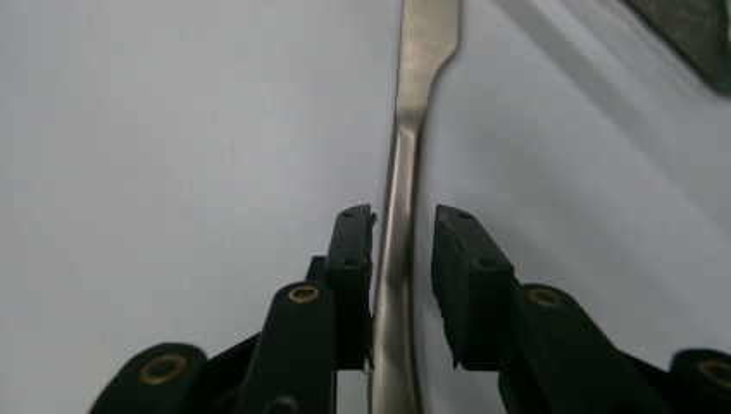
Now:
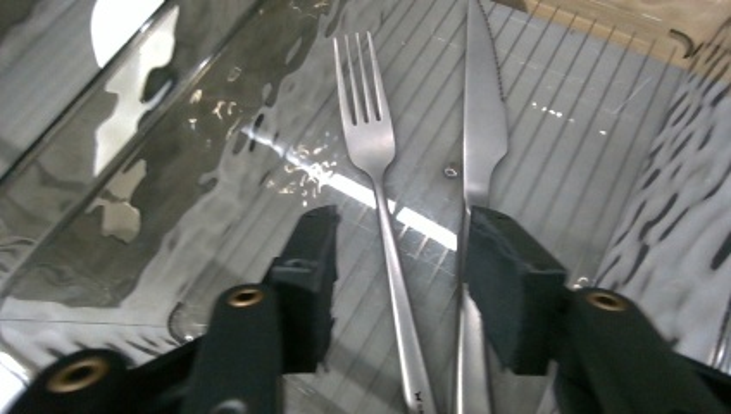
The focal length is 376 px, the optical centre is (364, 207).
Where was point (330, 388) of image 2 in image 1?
out of view
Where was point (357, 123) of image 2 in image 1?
out of view
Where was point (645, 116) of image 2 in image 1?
out of view
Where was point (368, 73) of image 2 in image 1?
out of view
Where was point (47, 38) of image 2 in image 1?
out of view
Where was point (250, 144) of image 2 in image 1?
out of view
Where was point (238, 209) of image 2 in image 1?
out of view
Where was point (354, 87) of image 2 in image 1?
out of view
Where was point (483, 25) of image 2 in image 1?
out of view
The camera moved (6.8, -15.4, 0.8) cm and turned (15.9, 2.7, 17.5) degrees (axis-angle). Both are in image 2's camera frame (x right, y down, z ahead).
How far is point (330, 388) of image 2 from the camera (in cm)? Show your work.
Same point in image 1: out of view, so can't triangulate
Depth by eye ≈ 15.1 cm
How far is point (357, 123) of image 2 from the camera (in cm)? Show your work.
Same point in image 1: out of view, so can't triangulate
Depth by eye ≈ 18.5 cm
